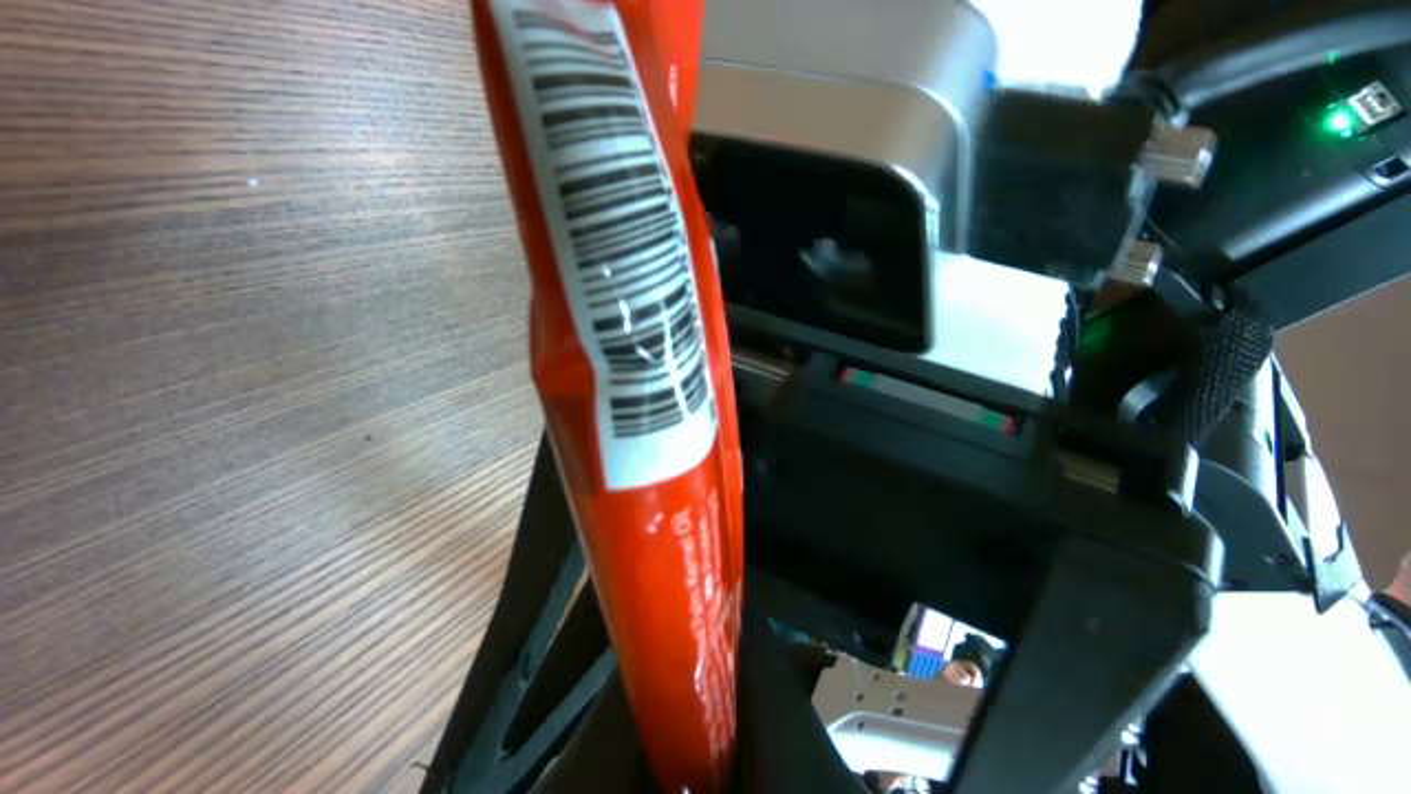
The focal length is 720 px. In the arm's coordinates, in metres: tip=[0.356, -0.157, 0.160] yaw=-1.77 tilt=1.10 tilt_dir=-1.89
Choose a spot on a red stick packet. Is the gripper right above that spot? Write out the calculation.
Red stick packet: pixel (580, 58)
Spot straight below the gripper: (23, 350)
Gap right in the image ≈ -0.012 m (measured in the arm's xy plane; from this camera angle, the point appears right of the landing spot)
Gap up in the image ≈ 0.073 m
Image right, in the arm's axes = (cos(yaw), sin(yaw)) = (cos(-1.77), sin(-1.77)) = (-0.198, -0.980)
Image up, in the arm's axes = (-sin(yaw), cos(yaw)) = (0.980, -0.198)
Move = gap right · image right + gap up · image up = -0.012 · (-0.198, -0.980) + 0.073 · (0.980, -0.198) = (0.074, -0.003) m
Target = tip + move = (0.356, -0.157) + (0.074, -0.003) = (0.430, -0.160) m
Distance to move = √(0.074² + (-0.003)²) = 0.074 m
Lined up (within 0.02 m)? 0.074 ≥ 0.02, so no
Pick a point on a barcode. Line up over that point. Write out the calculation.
Barcode: pixel (596, 146)
Spot straight below the gripper: (23, 350)
Gap right in the image ≈ -0.014 m (measured in the arm's xy plane; from this camera angle, the point appears right of the landing spot)
Gap up in the image ≈ 0.068 m
Image right, in the arm's axes = (cos(yaw), sin(yaw)) = (cos(-1.77), sin(-1.77)) = (-0.198, -0.980)
Image up, in the arm's axes = (-sin(yaw), cos(yaw)) = (0.980, -0.198)
Move = gap right · image right + gap up · image up = -0.014 · (-0.198, -0.980) + 0.068 · (0.980, -0.198) = (0.069, 0.000) m
Target = tip + move = (0.356, -0.157) + (0.069, 0.000) = (0.425, -0.157) m
Distance to move = √(0.069² + 0.000²) = 0.069 m
Lined up before the move (within 0.02 m)? 0.069 ≥ 0.02, so no
